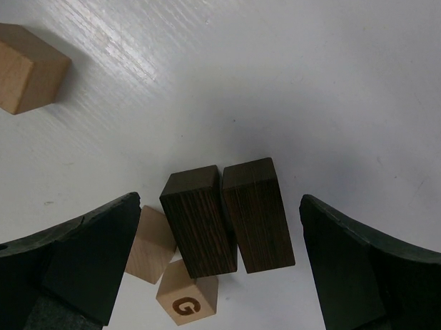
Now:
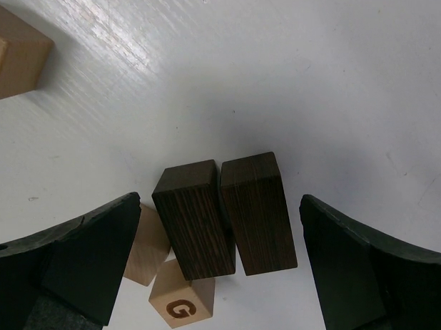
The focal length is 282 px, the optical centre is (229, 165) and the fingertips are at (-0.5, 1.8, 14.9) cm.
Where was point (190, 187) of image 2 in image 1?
[194, 190]
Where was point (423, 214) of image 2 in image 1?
[414, 214]
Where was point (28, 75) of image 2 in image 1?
[48, 90]
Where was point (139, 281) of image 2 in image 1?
[147, 280]
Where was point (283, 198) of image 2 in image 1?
[280, 200]
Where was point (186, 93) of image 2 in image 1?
[190, 104]
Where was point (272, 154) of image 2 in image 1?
[270, 159]
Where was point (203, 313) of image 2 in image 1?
[207, 310]
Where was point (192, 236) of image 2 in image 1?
[196, 235]
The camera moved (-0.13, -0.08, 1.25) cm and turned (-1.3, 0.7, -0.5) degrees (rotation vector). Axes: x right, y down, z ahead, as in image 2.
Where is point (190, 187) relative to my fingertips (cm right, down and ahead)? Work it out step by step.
Same point in image 1: (194, 190)
Lens distortion: small
Without the rotation = (194, 190) rotated by (1.3, -0.7, 0.5) degrees = (190, 183)
Shift in y = 183 - 187 = -4 px, too small to triangulate
Estimated depth ≈ 13.4 cm
Right of the camera = (x - centre x) × depth / focal length = (190 - 229) × 13.4 / 282 = -1.9 cm
Down from the camera = (y - centre y) × depth / focal length = (187 - 165) × 13.4 / 282 = 1.0 cm
Offset = (right, down, depth) - fingertips = (-1.9, 1.0, 13.4) - (-0.5, 1.8, 14.9) = (-1.4, -0.8, -1.5) cm
Between the fingers? maybe
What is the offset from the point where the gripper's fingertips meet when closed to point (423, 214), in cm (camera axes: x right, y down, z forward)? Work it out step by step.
Same point in image 1: (414, 214)
Lens distortion: small
Without the rotation = (414, 214) rotated by (1.3, -0.7, 0.5) degrees = (408, 209)
Shift in x = 408 - 423 = -15 px
Pixels from centre = 408 - 229 = 179 px
Depth = (focal length × move right - pixels from centre × move ahead) / shift = (282 × (-0.13) - 179 × 1.25) / (-15) = (-36.66 - 223.75) / (-15) = -260.41 / (-15) = 17.4 cm
Right of the camera ≈ 12.2 cm
Down from the camera ≈ 3.1 cm
Offset = (right, down, depth) - fingertips = (12.2, 3.1, 17.4) - (-0.5, 1.8, 14.9) = (12.7, 1.3, 2.5) cm
Between the fingers? no
